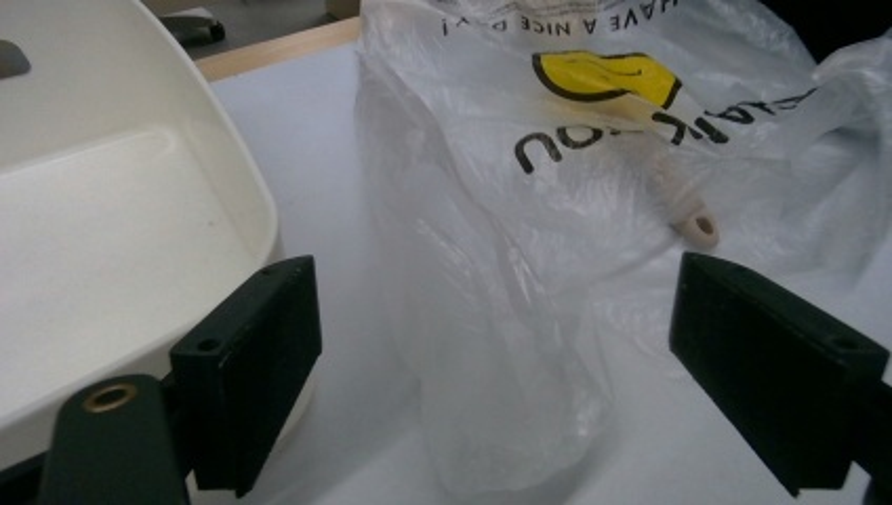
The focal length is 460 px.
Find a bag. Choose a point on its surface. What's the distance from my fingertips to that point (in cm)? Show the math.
Where the fingertips would meet: at (485, 283), depth ≈ 11.4 cm
Bag: at (596, 135), depth ≈ 31.8 cm
Ahead = object depth − fingertip depth = 31.8 − 11.4 = 20.4 cm
Right of the fingertips ≈ 9.5 cm
Down from the fingertips ≈ -8.9 cm
Total distance = √(ahead² + right² + down²) = √(20.4² + 9.5² + (-8.9)²) = 24.2 cm
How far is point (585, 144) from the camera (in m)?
0.312
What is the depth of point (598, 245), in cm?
25.3
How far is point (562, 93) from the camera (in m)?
0.352
